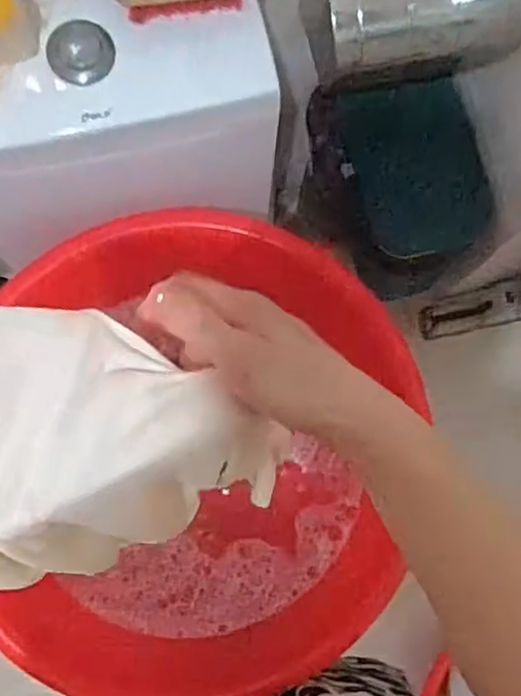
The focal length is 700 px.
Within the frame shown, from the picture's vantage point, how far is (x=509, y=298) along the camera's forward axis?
3.709 ft

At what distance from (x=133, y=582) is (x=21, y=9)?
603mm

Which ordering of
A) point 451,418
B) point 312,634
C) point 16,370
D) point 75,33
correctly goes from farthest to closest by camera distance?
point 451,418, point 312,634, point 75,33, point 16,370

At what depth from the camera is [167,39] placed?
664 millimetres

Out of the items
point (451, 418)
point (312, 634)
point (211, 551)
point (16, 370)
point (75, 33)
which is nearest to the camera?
point (16, 370)

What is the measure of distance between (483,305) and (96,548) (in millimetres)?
872

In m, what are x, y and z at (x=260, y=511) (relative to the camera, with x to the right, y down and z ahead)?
(0.001, 0.202, 0.847)

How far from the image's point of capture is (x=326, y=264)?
79.4 cm

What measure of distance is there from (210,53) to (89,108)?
120 mm

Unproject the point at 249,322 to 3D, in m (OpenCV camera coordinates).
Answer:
(-0.005, -0.012, 0.351)

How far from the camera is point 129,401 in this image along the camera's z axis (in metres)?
0.326

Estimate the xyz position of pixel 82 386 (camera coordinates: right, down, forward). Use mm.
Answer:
(-81, 18, 325)

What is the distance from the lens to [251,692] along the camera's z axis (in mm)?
760

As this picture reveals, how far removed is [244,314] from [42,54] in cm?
42.5

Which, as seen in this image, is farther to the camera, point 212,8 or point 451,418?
point 451,418

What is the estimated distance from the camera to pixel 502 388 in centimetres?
144.5

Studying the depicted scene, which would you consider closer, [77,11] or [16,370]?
[16,370]

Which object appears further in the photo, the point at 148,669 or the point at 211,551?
the point at 211,551

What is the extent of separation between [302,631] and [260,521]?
0.468 feet

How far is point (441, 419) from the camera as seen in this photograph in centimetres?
151.9

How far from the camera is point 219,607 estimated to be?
83.9 cm

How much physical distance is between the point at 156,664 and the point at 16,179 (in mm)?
533

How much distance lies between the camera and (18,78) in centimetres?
64.9
